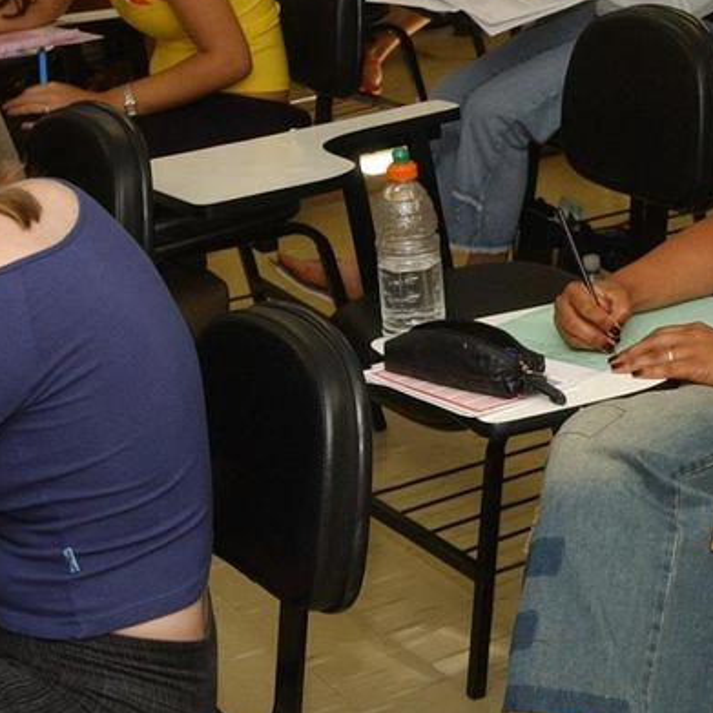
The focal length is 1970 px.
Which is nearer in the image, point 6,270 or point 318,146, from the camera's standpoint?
point 6,270

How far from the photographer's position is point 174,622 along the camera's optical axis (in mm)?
1875

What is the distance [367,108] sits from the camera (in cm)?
577

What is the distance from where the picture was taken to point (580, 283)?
2.37m

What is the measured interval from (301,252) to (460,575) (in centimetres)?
169

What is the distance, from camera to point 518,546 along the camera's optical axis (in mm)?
3239

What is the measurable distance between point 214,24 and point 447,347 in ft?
5.29

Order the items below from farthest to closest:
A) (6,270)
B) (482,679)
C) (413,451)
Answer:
(413,451) → (482,679) → (6,270)

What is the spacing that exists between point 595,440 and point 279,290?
2.12m

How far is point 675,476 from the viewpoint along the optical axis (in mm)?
2091

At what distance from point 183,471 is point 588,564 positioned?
43 centimetres

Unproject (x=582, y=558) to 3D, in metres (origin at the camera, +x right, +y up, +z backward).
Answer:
(0.23, -0.20, -2.00)

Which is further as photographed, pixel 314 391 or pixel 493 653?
pixel 493 653

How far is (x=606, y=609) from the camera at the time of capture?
1.97 m

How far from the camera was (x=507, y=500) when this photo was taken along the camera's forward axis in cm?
339

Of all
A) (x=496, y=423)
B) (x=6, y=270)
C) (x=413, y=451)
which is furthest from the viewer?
(x=413, y=451)

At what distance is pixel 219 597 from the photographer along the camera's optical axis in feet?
10.5

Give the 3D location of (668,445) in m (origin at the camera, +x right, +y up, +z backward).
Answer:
(0.33, -0.10, -2.11)

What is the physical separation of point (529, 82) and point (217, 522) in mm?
1926

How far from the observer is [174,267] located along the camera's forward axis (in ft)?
11.6

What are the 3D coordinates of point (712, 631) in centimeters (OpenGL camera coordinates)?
(35, -27, -197)

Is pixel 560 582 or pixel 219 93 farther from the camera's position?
pixel 219 93

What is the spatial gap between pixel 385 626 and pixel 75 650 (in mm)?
1262
